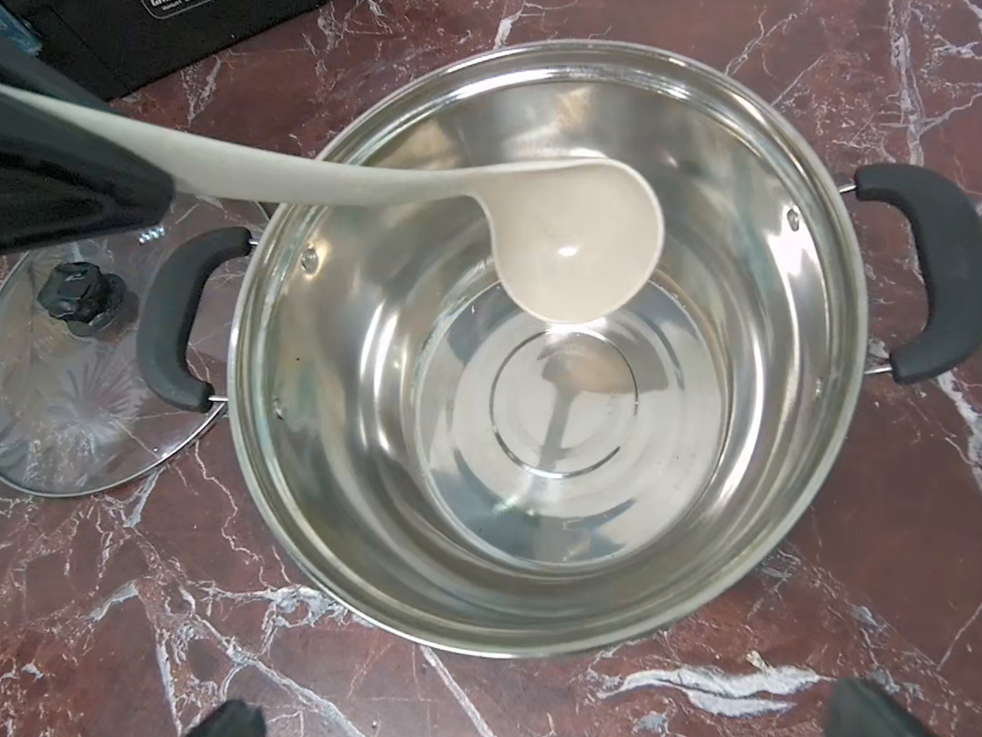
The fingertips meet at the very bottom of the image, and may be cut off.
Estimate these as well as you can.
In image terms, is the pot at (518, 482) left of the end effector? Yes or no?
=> yes
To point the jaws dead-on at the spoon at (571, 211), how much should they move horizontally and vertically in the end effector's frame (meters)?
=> It's 0.012 m right and 0.024 m up.
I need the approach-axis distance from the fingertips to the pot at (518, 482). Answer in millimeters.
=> Roughly 212 mm.
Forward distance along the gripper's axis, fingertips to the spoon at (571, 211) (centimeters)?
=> It's 22.9 cm.
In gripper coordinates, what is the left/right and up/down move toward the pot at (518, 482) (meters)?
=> Shift 0.015 m left and 0.114 m down.
